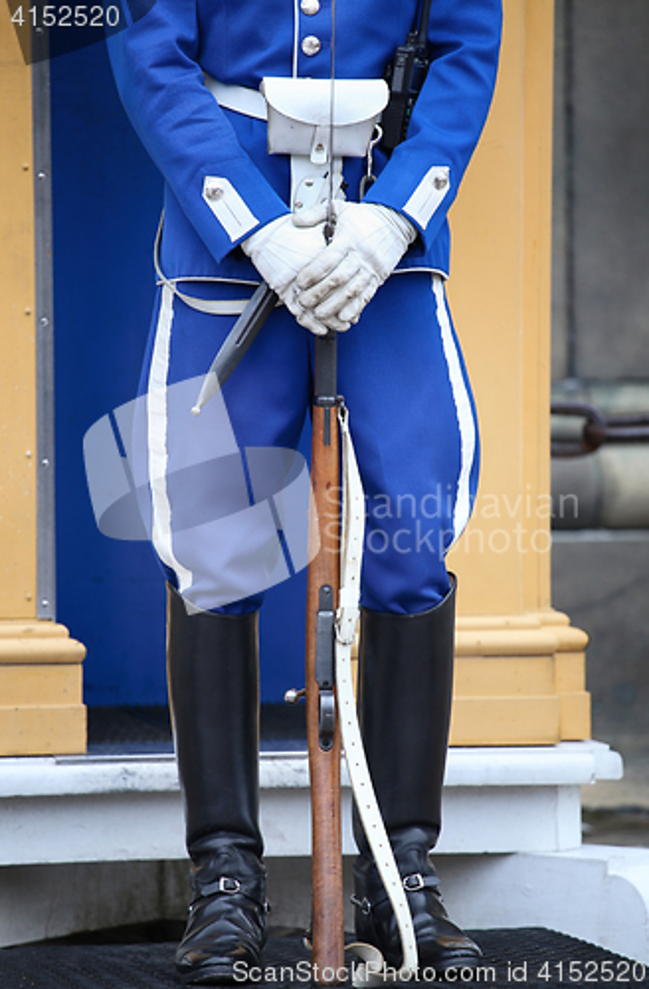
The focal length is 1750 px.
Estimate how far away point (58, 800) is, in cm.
289.4
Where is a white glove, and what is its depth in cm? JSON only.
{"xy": [353, 262], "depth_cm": 215.7}
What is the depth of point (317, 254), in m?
2.159
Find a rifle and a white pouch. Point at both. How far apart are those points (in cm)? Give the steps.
Rifle: at (317, 628), depth ≈ 216.8 cm
White pouch: at (315, 113), depth ≈ 224.1 cm
Offset in the image plane ≈ 65.3 cm
Depth offset = 224.1 - 216.8 = 7.3 cm
Distance = √(offset in the image plane² + depth offset²) = √(65.3² + 7.3²) = 65.7 cm
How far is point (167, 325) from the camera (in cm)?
234.5
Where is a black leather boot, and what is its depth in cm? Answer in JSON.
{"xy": [216, 790], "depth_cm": 229.1}
